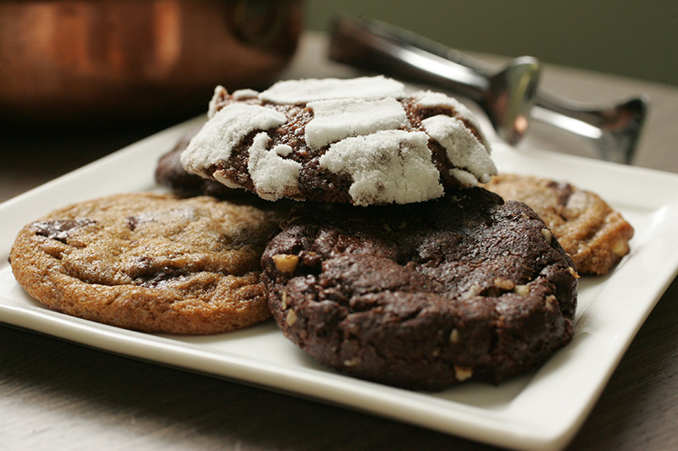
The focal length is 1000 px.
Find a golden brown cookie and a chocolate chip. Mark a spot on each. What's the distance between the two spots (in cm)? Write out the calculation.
Golden brown cookie: at (150, 261), depth: about 29.2 cm
Chocolate chip: at (59, 228), depth: about 30.9 cm
Offset in the image plane: about 3.3 cm
Depth offset = 30.9 - 29.2 = 1.7 cm
Total distance = sqrt(offset in the image plane^2 + depth offset^2) = sqrt(3.3^2 + 1.7^2) = 3.7 cm
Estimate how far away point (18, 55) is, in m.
0.403
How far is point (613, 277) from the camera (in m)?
0.310
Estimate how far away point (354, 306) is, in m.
0.259
